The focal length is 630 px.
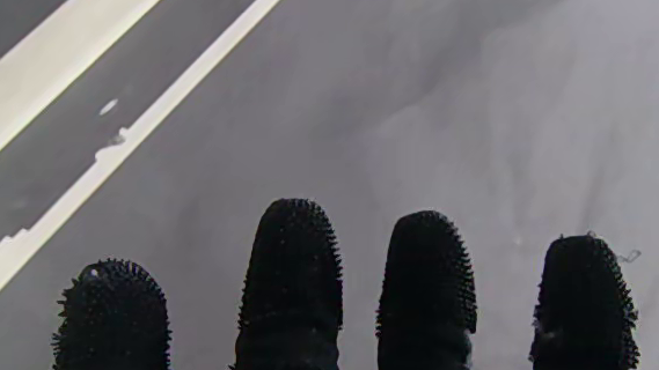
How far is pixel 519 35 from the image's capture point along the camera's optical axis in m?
0.636

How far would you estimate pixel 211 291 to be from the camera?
50.5cm

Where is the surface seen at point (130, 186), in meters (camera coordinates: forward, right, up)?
(0.485, -0.143, -0.003)

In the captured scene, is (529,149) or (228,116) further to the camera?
(529,149)

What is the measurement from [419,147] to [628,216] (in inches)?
11.23

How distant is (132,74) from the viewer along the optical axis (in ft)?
1.604

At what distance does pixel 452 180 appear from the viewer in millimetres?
600

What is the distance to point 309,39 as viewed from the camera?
1.798 feet

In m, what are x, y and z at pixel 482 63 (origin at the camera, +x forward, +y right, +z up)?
(0.619, 0.151, 0.119)

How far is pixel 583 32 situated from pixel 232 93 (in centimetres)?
39.1

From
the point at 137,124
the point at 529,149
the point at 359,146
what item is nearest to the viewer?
the point at 137,124

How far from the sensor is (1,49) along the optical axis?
0.454 metres

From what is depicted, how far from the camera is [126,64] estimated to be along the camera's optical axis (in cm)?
48.7

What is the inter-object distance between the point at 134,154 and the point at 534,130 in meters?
0.386

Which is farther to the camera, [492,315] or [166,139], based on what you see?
[492,315]

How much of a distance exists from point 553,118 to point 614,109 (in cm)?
9.3

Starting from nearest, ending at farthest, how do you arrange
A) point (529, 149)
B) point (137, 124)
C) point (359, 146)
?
point (137, 124)
point (359, 146)
point (529, 149)

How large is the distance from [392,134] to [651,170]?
13.58 inches

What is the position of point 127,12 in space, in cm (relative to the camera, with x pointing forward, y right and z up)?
(48.8, -14.2, 12.3)

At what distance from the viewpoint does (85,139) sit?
18.65 inches

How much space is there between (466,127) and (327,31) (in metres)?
0.161

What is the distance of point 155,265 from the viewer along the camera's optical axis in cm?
49.0
